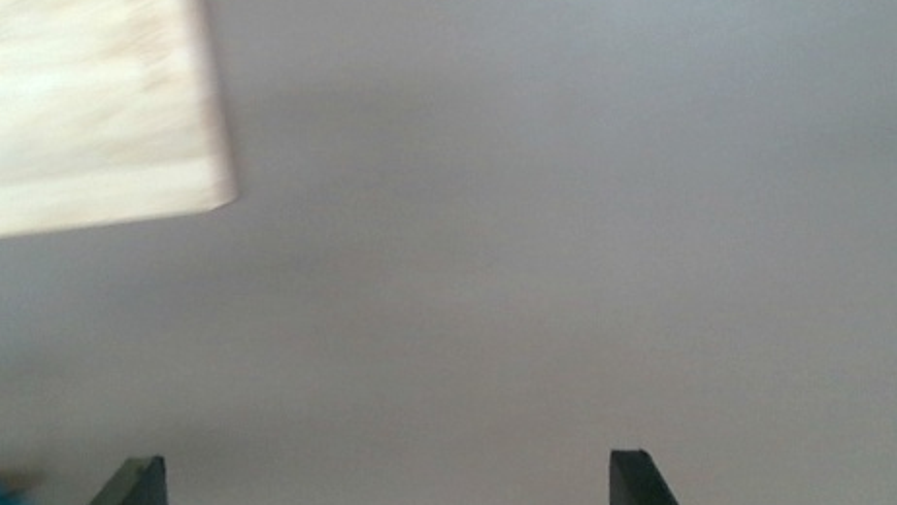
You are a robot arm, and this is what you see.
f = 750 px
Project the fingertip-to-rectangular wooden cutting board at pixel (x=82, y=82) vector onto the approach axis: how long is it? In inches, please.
14.1
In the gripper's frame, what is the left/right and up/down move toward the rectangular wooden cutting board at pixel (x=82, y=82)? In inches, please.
left by 9.0, up by 3.7
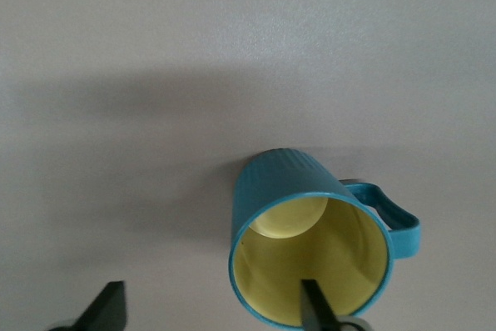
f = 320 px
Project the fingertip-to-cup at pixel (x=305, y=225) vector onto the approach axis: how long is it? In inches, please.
3.4
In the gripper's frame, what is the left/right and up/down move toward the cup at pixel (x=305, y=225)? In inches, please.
right by 2.6, up by 0.3
